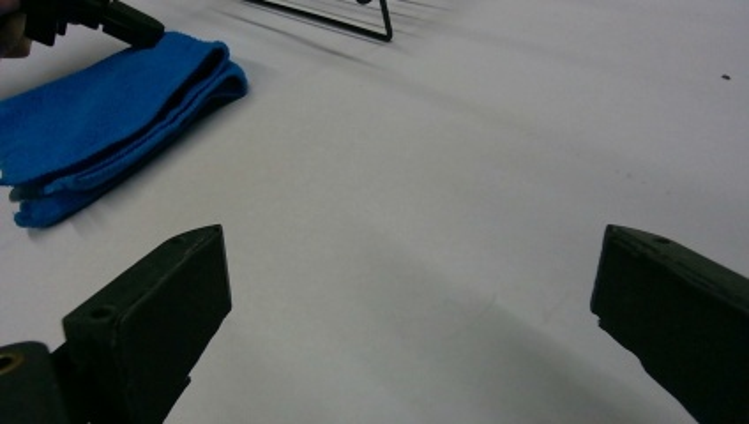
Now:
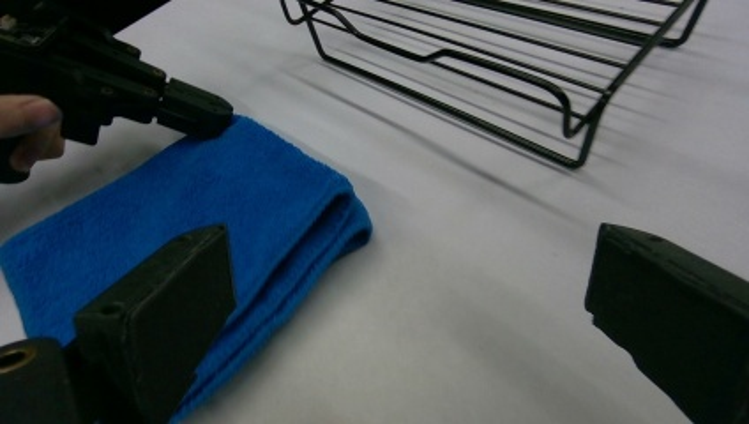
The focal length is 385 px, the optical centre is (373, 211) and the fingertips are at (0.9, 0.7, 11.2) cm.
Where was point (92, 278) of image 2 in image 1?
[46, 127]
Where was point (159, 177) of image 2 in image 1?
[105, 71]
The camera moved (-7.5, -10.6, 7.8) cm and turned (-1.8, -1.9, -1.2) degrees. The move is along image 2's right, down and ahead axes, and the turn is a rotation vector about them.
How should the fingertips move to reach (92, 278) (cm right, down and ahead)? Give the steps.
Same point in image 1: (46, 127)
Lens distortion: small
Corrected for the turn = (46, 127) rotated by (1.8, 1.9, 1.2) degrees = (67, 110)
Shift in y = 110 - 278 = -168 px
Pixels from centre = 110 - 211 = -101 px
Depth = (focal length × move down - pixels from centre × move ahead) / shift = (385 × (-10.6) - (-101) × 7.8) / (-168) = (-4081 - (-787.8)) / (-168) = -3293.2 / (-168) = 19.6 cm
Right of the camera ≈ -14.5 cm
Down from the camera ≈ 3.4 cm
Offset = (right, down, depth) - fingertips = (-14.5, 3.4, 19.6) - (0.9, 0.7, 11.2) = (-15.4, 2.7, 8.4) cm
Would the fingertips close on that exact spot? no
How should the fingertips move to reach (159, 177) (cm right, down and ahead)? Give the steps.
Same point in image 1: (105, 71)
Lens distortion: small
Corrected for the turn = (105, 71) rotated by (1.8, 1.9, 1.2) degrees = (124, 55)
Shift in y = 55 - 177 = -122 px
Pixels from centre = 55 - 211 = -156 px
Depth = (focal length × move down - pixels from centre × move ahead) / shift = (385 × (-10.6) - (-156) × 7.8) / (-122) = (-4081 - (-1216.8)) / (-122) = -2864.2 / (-122) = 23.5 cm
Right of the camera = (x - centre x) × depth / focal length = (159 - 373) × 23.5 / 385 = -13.1 cm
Down from the camera = (y - centre y) × depth / focal length = (177 - 211) × 23.5 / 385 = -2.1 cm
Offset = (right, down, depth) - fingertips = (-13.1, -2.1, 23.5) - (0.9, 0.7, 11.2) = (-14.0, -2.8, 12.3) cm
Would the fingertips close on that exact spot? no
